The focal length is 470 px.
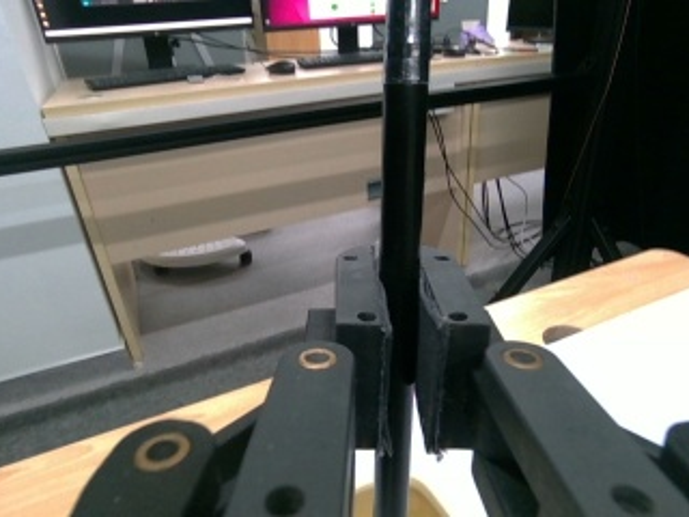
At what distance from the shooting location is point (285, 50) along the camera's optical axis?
176.3 cm

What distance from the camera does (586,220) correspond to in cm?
140.4

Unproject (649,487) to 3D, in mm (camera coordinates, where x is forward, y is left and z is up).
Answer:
(48, -32, -24)

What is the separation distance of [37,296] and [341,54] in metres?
1.189

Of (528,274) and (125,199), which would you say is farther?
(528,274)

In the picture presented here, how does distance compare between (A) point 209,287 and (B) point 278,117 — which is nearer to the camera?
(B) point 278,117

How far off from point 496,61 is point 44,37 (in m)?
1.347

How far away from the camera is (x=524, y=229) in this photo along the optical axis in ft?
6.497

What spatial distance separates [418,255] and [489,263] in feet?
6.052

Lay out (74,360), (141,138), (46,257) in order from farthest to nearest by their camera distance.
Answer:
(74,360)
(46,257)
(141,138)

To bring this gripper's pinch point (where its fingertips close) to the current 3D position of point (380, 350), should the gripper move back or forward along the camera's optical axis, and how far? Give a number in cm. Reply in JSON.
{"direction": "back", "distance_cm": 3.3}

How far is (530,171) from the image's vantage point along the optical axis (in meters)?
1.767

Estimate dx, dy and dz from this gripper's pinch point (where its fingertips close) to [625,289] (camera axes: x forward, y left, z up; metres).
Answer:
(0.396, -0.299, -0.027)

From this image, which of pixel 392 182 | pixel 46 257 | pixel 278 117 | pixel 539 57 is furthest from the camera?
pixel 539 57

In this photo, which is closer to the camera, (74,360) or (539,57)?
(74,360)

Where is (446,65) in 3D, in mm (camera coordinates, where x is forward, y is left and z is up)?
(1405, -308, 582)

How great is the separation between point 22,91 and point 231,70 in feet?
1.865

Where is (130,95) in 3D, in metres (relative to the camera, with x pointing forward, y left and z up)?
(1.142, 0.526, 0.399)

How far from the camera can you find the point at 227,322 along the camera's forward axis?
5.183ft

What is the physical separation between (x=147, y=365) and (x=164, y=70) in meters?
0.910

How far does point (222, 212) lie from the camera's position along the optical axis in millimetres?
1347

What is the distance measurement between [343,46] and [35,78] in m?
1.015

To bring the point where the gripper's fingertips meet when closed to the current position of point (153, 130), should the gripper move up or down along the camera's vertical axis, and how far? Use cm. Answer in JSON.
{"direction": "up", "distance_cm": 25.5}

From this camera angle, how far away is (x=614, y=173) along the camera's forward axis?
4.498 feet

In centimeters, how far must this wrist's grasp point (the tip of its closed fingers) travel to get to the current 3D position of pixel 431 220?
171.6

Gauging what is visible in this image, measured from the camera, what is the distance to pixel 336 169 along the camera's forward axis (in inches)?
56.28

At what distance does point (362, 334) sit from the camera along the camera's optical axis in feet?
0.261
